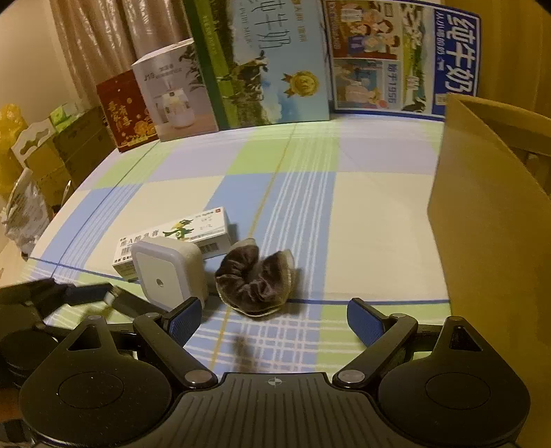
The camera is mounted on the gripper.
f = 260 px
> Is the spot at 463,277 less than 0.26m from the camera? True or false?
True.
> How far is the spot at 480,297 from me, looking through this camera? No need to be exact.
~0.12m.
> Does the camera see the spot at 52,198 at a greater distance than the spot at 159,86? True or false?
True.
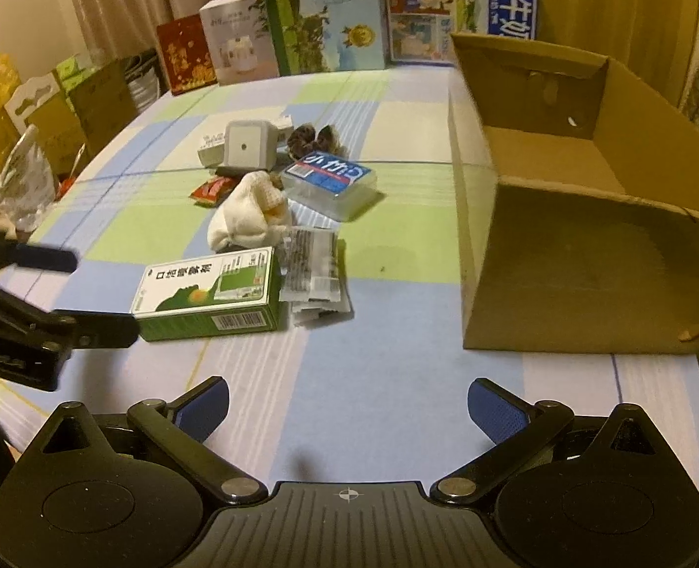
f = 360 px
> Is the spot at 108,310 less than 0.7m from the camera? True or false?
True.
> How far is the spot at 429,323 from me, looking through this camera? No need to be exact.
~0.25m.
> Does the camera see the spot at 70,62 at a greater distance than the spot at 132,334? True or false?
True.
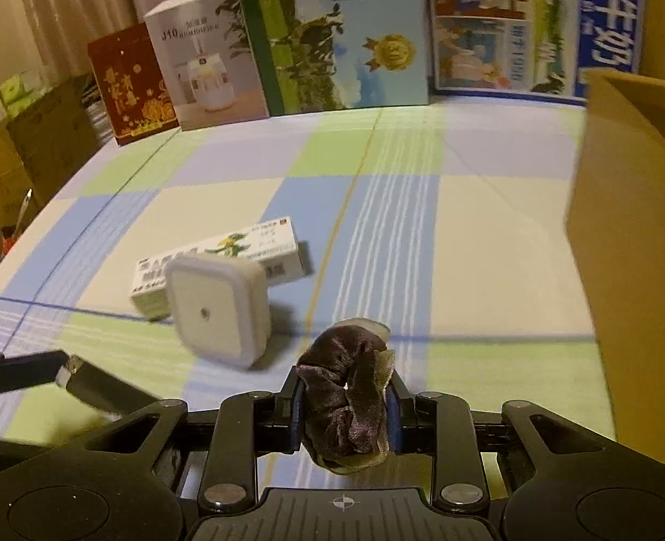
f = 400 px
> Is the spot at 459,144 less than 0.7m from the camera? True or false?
True.
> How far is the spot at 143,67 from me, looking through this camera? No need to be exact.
~0.46m.
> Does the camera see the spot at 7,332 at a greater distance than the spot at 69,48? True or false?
False.
